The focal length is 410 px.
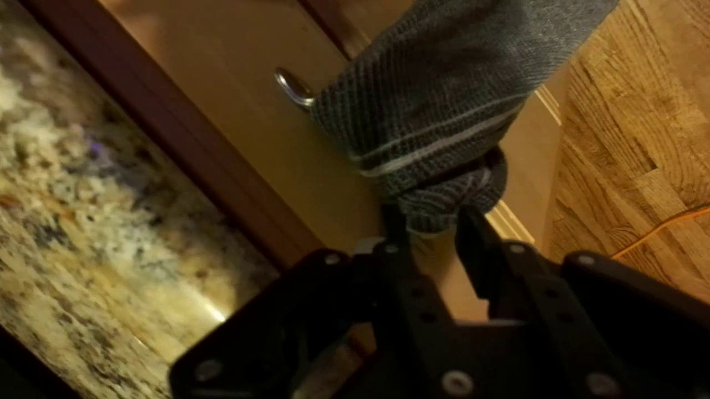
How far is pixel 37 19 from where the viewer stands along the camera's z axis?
4.78 inches

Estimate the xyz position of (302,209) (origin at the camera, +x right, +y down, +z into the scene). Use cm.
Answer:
(-2.0, 0.3, 14.4)

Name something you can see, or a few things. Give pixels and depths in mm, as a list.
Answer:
- wood floor (621, 138): 889 mm
- dark grey kitchen towel (444, 93): 156 mm

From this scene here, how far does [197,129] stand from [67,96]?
3.6 centimetres

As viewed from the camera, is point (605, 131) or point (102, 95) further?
point (605, 131)

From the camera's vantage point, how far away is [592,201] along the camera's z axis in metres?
0.99

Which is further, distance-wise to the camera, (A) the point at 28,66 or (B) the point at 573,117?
(B) the point at 573,117

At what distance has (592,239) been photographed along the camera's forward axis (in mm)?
1044

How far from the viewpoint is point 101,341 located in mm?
168

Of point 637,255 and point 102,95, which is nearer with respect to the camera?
point 102,95

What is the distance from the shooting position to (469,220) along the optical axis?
6.20 inches

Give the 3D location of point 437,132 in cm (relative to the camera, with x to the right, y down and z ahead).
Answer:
(3.1, -2.6, 15.8)

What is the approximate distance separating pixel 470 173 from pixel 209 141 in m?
0.10

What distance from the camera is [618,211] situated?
0.98m

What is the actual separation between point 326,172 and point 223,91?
0.153 ft

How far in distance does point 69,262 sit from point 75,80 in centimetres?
6.0

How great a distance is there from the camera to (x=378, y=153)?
6.30 inches

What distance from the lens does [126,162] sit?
12.0cm
